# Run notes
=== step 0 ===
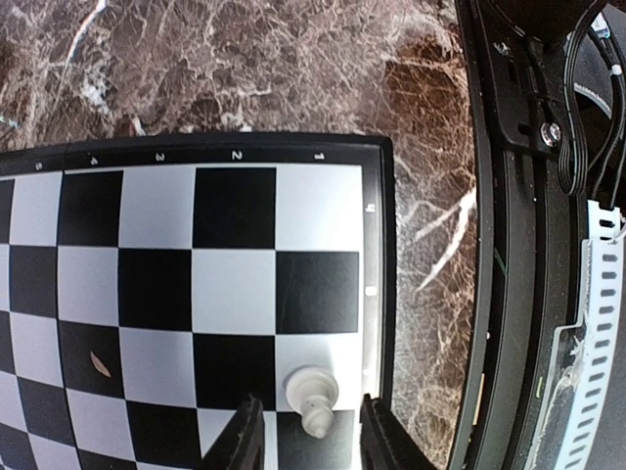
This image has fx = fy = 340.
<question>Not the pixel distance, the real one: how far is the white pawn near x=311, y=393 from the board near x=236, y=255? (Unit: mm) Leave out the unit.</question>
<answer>56</answer>
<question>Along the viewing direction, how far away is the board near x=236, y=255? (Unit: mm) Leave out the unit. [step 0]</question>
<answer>122</answer>
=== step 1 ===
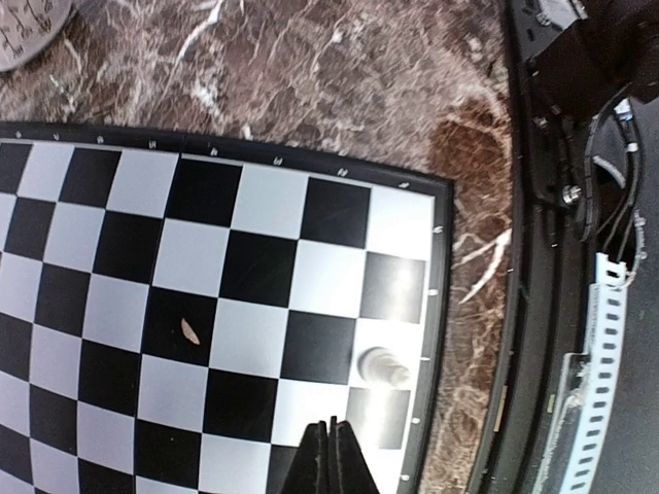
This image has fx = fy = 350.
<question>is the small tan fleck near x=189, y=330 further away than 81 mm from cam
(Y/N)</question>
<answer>Y.</answer>
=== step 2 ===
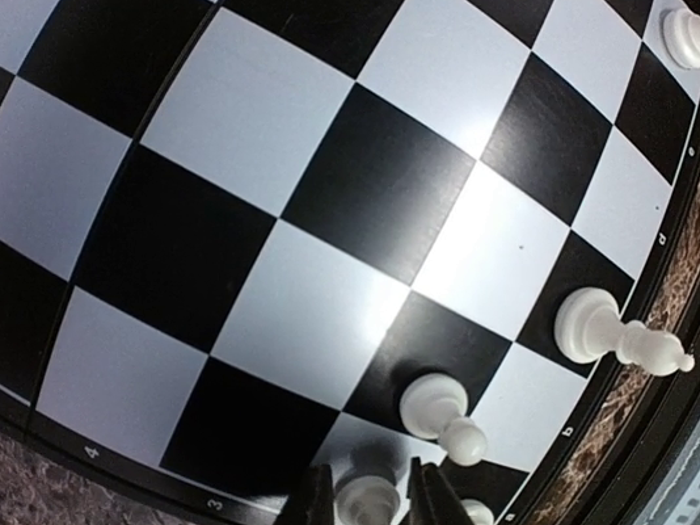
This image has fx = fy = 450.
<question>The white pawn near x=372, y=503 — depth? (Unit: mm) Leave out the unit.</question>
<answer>96</answer>
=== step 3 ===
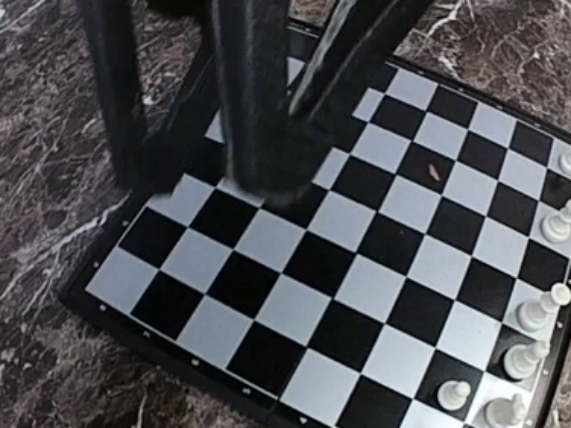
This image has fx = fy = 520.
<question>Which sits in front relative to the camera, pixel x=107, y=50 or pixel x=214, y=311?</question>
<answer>pixel x=107, y=50</answer>
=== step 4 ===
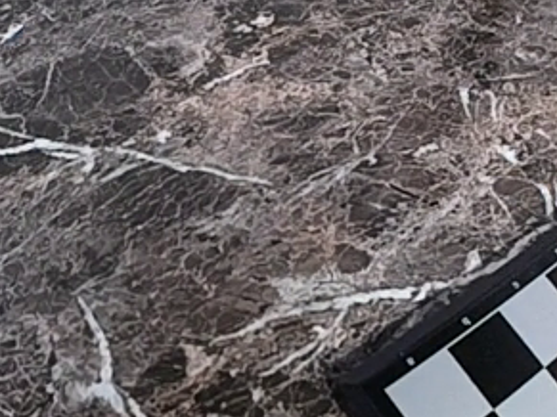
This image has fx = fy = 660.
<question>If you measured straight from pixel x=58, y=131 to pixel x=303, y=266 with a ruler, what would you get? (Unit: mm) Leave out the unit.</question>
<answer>152</answer>
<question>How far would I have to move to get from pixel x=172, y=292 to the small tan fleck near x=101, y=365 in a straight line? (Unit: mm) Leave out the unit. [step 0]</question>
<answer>47</answer>
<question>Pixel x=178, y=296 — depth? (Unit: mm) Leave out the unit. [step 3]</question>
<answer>286</answer>
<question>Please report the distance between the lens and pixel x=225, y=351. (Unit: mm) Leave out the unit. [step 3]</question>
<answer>271</answer>
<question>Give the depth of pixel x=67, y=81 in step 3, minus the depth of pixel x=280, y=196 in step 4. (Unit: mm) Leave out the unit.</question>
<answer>75</answer>
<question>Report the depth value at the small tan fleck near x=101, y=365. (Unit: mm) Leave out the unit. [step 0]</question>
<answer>114</answer>
